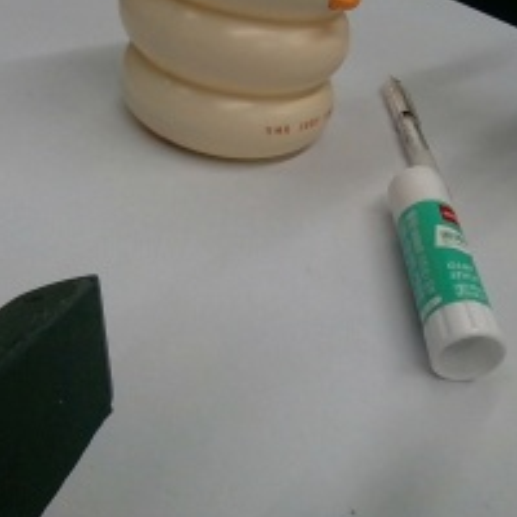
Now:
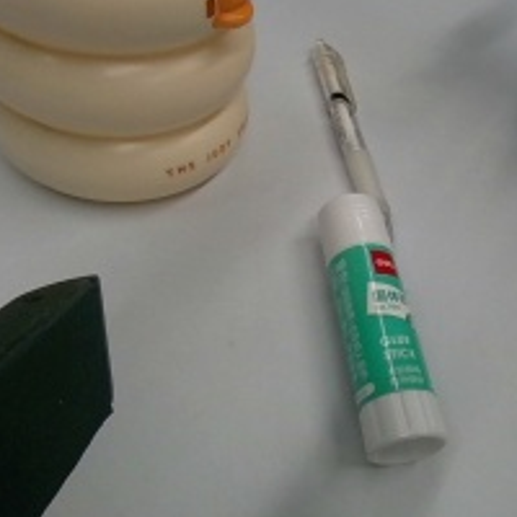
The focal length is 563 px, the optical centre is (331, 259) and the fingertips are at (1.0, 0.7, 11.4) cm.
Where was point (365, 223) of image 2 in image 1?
[432, 186]
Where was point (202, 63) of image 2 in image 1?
[311, 39]
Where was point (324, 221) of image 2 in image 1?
[395, 188]
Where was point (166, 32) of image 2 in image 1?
[291, 0]
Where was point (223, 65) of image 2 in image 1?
[326, 45]
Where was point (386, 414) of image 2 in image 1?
[452, 318]
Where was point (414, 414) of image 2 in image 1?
[478, 318]
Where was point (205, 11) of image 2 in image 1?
out of view
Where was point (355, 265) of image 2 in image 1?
[425, 212]
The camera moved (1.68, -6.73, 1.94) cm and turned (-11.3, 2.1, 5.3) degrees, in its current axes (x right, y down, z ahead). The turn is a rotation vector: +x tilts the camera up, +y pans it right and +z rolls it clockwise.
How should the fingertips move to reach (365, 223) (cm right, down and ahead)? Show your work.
Same point in image 1: (432, 186)
Lens distortion: small
Without the rotation = (432, 186) rotated by (11.3, -2.1, -5.3) degrees = (402, 61)
Shift in y = 61 - 223 = -162 px
Pixels from centre = 61 - 259 = -198 px
Depth = (focal length × move down - pixels from centre × move ahead) / shift = (563 × (-6.73) - (-198) × 1.94) / (-162) = (-3788.99 - (-384.12)) / (-162) = -3404.87 / (-162) = 21.0 cm
Right of the camera = (x - centre x) × depth / focal length = (365 - 331) × 21.0 / 563 = 1.3 cm
Down from the camera = (y - centre y) × depth / focal length = (223 - 259) × 21.0 / 563 = -1.3 cm
Offset = (right, down, depth) - fingertips = (1.3, -1.3, 21.0) - (1.0, 0.7, 11.4) = (0.3, -2.0, 9.6) cm
Between the fingers? no
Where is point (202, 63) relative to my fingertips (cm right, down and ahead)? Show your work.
Same point in image 1: (311, 39)
Lens distortion: small
Without the rotation = (311, 39) rotated by (11.3, -2.1, -5.3) degrees = (259, -98)
Shift in y = -98 - 63 = -161 px
Pixels from centre = -98 - 259 = -357 px
Depth = (focal length × move down - pixels from centre × move ahead) / shift = (563 × (-6.73) - (-357) × 1.94) / (-161) = (-3788.99 - (-692.58)) / (-161) = -3096.41 / (-161) = 19.2 cm
Right of the camera = (x - centre x) × depth / focal length = (202 - 331) × 19.2 / 563 = -4.4 cm
Down from the camera = (y - centre y) × depth / focal length = (63 - 259) × 19.2 / 563 = -6.7 cm
Offset = (right, down, depth) - fingertips = (-4.4, -6.7, 19.2) - (1.0, 0.7, 11.4) = (-5.4, -7.4, 7.8) cm
Between the fingers? no
